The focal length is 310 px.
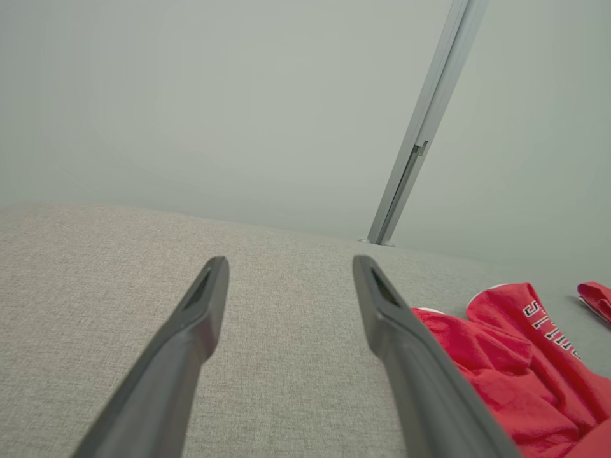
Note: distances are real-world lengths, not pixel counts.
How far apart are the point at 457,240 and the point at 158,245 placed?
0.771 meters

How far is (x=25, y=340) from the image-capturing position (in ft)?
0.661

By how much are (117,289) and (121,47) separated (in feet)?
1.762

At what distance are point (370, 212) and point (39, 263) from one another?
2.148ft

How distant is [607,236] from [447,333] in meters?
0.988

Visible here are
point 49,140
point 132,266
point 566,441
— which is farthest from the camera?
point 49,140

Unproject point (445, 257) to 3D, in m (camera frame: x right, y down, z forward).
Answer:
(0.231, 0.047, 0.515)

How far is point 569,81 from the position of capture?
69.3cm

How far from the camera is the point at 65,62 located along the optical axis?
57.7cm

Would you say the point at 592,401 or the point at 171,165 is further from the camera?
the point at 171,165

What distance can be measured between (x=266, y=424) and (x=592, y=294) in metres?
0.502

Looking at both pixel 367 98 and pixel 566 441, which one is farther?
pixel 367 98

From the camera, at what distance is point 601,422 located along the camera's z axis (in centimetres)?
21.6

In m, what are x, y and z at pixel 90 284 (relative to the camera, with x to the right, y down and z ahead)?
(-0.188, 0.048, 0.263)

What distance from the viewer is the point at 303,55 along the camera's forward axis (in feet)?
2.042

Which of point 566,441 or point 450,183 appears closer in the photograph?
point 566,441

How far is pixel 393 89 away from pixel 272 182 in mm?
325

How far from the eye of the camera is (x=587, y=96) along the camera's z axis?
708mm

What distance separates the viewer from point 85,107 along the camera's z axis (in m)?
0.615

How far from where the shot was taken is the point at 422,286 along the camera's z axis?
0.386 m

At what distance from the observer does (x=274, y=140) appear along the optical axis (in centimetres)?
68.4

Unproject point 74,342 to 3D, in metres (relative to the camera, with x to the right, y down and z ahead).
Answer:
(-0.163, 0.080, 0.208)

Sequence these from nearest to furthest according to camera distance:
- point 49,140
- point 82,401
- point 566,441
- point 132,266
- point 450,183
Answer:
1. point 82,401
2. point 566,441
3. point 132,266
4. point 49,140
5. point 450,183
